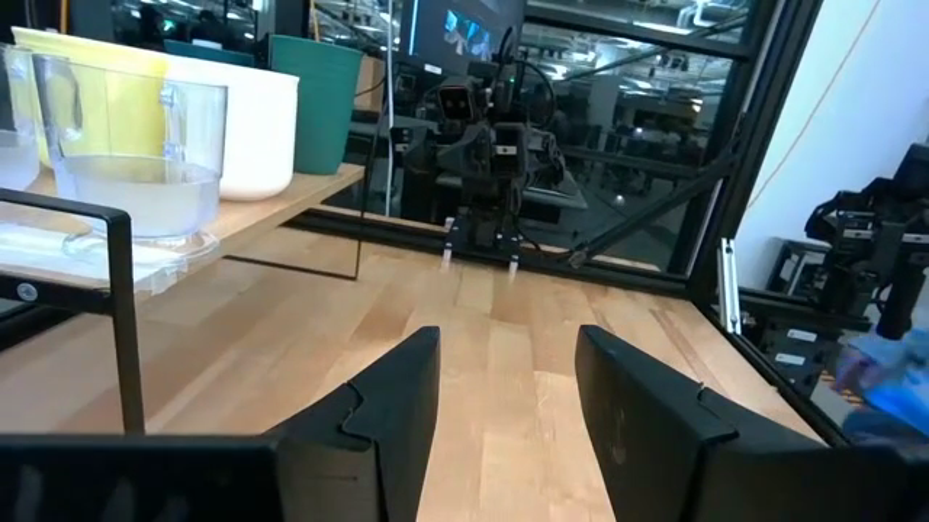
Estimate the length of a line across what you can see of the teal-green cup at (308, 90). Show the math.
True span: about 12.1 cm
Opposite edges: (295, 168), (317, 43)
Span in pixels = sqrt((317 - 295)^2 + (168 - 43)^2) = 127 px
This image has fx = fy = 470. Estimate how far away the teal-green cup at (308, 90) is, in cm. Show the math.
Distance = focal length * true span / span in pixels = 470 * 12.1 / 127 = 44.8 cm
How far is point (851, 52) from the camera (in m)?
2.766
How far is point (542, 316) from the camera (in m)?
0.615
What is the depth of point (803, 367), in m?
0.797
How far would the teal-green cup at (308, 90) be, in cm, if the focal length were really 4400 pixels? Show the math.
Distance = focal length * true span / span in pixels = 4400 * 12.1 / 127 = 419.2 cm
